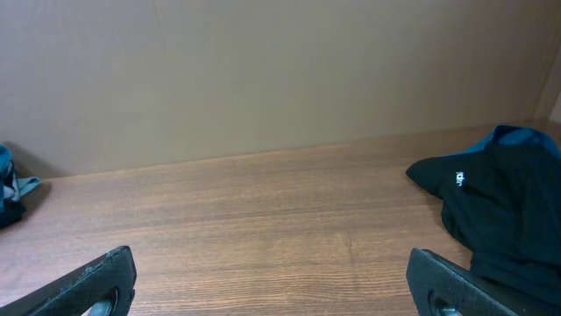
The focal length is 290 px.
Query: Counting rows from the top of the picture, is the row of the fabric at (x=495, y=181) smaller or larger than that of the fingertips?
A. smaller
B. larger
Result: A. smaller
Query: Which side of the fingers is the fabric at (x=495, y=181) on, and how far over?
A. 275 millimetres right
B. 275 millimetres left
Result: A. 275 millimetres right
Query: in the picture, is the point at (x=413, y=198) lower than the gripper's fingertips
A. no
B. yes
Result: A. no
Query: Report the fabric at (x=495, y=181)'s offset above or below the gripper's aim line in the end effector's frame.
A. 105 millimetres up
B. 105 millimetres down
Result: B. 105 millimetres down
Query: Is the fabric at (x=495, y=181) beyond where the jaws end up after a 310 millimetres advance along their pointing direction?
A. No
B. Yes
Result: A. No
